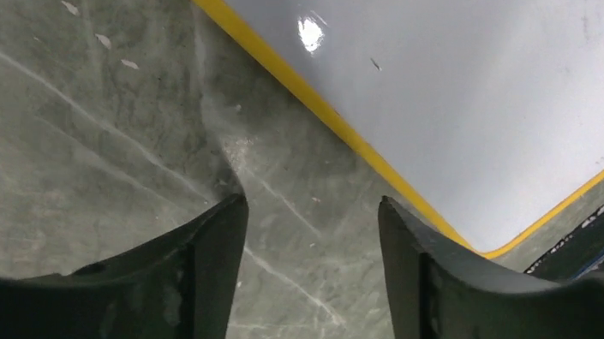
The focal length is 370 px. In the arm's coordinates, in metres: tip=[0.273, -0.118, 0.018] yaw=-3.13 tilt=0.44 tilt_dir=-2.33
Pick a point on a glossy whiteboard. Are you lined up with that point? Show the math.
Glossy whiteboard: pixel (497, 62)
Where the gripper would land: (303, 185)
Error right in the picture ≈ 0.083 m
Error up in the picture ≈ 0.047 m
Picture right, in the arm's axes = (cos(yaw), sin(yaw)) = (cos(-3.13), sin(-3.13)) = (-1.000, -0.012)
Picture up, in the arm's axes = (-sin(yaw), cos(yaw)) = (0.012, -1.000)
Move = error right · picture right + error up · picture up = 0.083 · (-1.000, -0.012) + 0.047 · (0.012, -1.000) = (-0.082, -0.048) m
Target = tip + move = (0.273, -0.118) + (-0.082, -0.048) = (0.191, -0.166) m
Distance to move = √((-0.082)² + (-0.048)²) = 0.095 m
Lined up (within 0.02 m)? 0.095 ≥ 0.02, so no
